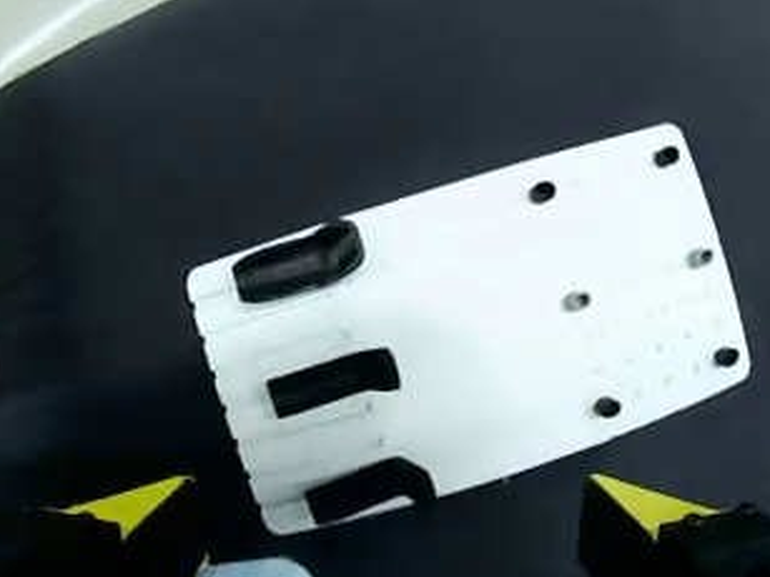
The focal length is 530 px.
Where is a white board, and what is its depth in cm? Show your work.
Pixel: (520, 312)
Edge pixels: (431, 190), (516, 474)
Apparent size = sqrt((516 - 431)^2 + (474 - 190)^2) = 296 px
Real size ≈ 15.8 cm
Distance = focal length * real size / apparent size = 530 * 15.8 / 296 = 28.3 cm
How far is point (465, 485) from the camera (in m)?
0.272
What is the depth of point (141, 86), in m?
0.288
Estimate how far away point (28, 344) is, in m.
0.285
